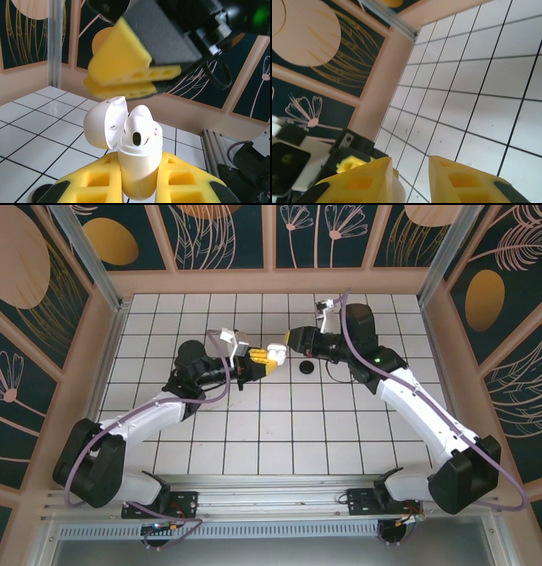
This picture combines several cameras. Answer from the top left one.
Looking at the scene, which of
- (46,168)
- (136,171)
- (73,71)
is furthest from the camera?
(73,71)

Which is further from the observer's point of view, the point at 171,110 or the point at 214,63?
the point at 171,110

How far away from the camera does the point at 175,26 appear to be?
4.59 inches

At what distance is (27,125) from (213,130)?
2.315ft

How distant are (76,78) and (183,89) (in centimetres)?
48.6

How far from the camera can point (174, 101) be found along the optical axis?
717 millimetres

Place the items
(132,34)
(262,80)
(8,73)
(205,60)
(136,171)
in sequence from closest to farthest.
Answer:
(136,171)
(132,34)
(205,60)
(8,73)
(262,80)

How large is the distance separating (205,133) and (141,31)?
2.260 ft

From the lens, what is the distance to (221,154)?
0.59 meters

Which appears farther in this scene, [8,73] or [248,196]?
[8,73]

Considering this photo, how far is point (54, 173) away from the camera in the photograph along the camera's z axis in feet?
1.25

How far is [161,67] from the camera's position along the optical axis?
104 millimetres

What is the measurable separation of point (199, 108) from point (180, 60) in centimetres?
64.5

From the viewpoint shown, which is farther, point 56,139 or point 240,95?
point 240,95

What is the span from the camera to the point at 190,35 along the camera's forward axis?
12.6 centimetres

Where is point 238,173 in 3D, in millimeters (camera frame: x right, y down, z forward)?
(268, 183, 425)

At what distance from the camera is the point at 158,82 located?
0.505 feet

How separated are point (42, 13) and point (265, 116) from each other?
0.96 m

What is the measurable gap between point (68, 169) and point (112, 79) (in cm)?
36.9

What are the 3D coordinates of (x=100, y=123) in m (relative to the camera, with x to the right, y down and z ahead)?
(-0.015, 0.009, 0.073)

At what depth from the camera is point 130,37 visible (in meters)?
0.10

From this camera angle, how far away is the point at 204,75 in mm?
650

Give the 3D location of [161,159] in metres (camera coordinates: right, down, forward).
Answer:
(0.013, 0.027, 0.079)
